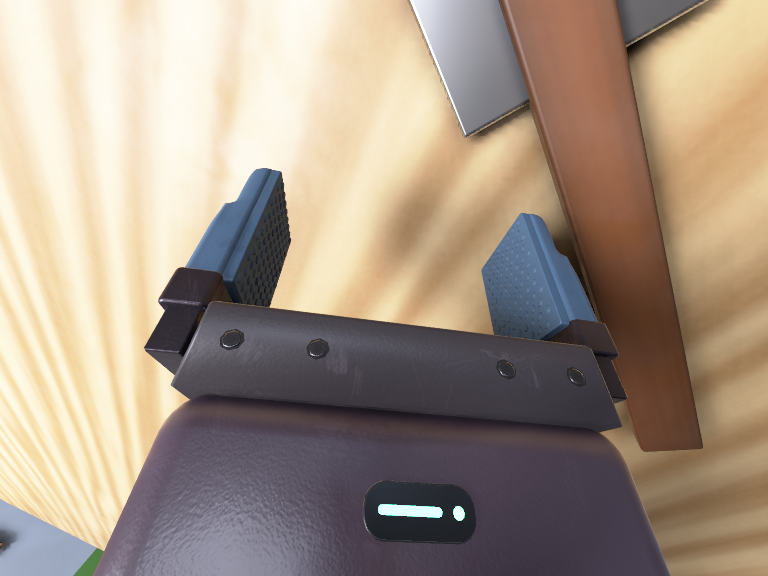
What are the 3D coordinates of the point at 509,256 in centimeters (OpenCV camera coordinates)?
(5.3, -1.3, 12.3)

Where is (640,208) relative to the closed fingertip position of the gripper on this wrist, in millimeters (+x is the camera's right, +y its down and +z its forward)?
(99, -6, -9)

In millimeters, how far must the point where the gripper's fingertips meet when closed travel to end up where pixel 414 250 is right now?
43

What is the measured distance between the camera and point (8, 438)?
2.150ft

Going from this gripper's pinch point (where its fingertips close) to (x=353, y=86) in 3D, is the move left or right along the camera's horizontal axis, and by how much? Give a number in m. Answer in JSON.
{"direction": "left", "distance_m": 0.020}

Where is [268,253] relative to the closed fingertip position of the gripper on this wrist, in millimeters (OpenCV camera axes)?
(-47, 14, -23)

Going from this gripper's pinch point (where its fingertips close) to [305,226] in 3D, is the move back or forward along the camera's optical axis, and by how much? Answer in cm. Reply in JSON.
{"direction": "forward", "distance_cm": 5.2}

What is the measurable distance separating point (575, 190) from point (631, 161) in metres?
0.02

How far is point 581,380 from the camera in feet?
0.23

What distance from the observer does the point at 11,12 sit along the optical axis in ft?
0.52

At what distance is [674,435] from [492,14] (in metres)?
0.24

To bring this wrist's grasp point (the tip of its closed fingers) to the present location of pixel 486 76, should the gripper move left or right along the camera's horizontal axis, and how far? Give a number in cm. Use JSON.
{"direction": "right", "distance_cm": 3.5}

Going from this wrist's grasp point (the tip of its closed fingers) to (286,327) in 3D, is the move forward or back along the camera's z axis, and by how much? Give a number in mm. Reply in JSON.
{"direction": "back", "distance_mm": 64}

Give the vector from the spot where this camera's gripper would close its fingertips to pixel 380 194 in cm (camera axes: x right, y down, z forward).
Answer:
(-0.8, -2.4, 3.0)

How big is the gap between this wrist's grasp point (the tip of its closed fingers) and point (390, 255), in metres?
0.05

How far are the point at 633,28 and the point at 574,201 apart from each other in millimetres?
57

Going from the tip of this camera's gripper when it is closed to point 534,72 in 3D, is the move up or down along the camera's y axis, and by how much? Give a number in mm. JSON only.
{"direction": "up", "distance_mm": 52}

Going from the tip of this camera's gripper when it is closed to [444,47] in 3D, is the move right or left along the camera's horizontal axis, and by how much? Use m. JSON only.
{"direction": "right", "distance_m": 0.018}

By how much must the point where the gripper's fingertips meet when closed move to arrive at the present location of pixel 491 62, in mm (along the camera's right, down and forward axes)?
(36, -61, -16)

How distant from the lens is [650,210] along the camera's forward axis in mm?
119
